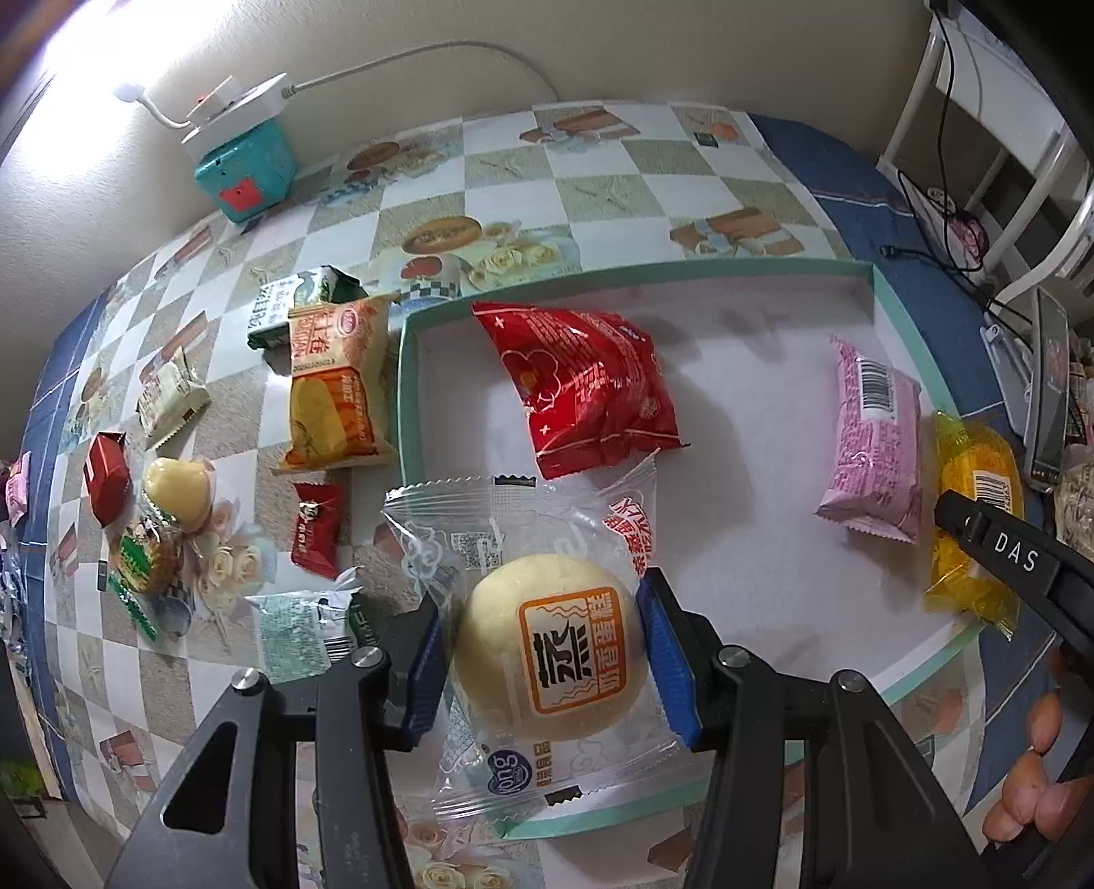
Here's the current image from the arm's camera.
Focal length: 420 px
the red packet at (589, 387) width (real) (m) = 0.061
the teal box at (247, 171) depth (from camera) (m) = 0.231
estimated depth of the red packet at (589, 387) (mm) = 157
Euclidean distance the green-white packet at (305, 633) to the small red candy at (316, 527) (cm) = 5.1
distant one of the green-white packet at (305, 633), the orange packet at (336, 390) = orange packet
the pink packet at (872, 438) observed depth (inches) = 5.7
